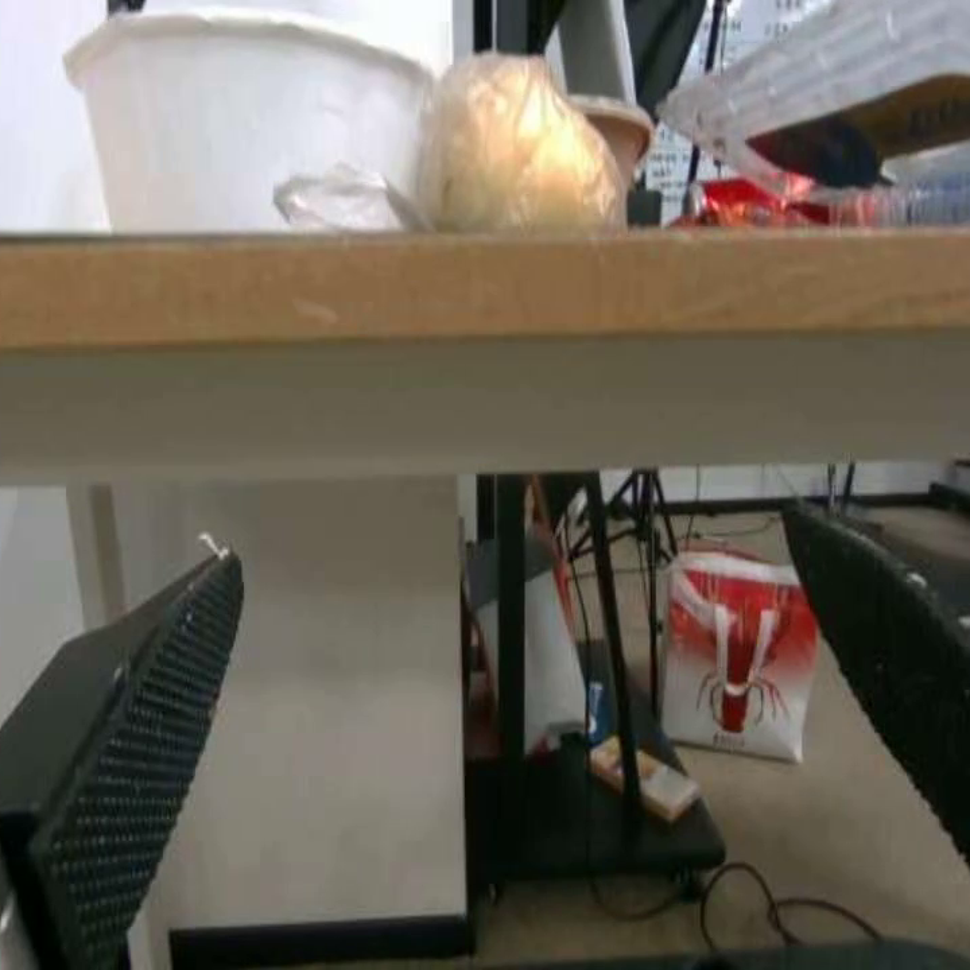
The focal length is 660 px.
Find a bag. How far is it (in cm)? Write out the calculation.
Pixel: (744, 628)
Endpoints: (669, 647), (813, 662)
Apparent size = √((813 − 669)² + (662 − 647)²) = 145 px
Real size ≈ 28.3 cm
Depth = focal length × real size ÷ apparent size = 660 × 28.3 ÷ 145 = 128.8 cm
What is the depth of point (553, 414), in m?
0.20
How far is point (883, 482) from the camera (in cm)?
306.2
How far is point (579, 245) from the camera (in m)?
0.18
